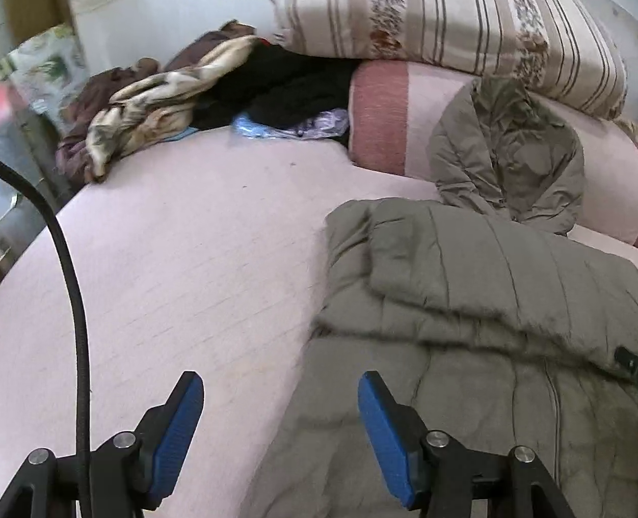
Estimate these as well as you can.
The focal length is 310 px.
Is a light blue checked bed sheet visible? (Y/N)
N.
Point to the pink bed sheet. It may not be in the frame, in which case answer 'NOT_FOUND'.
(182, 271)
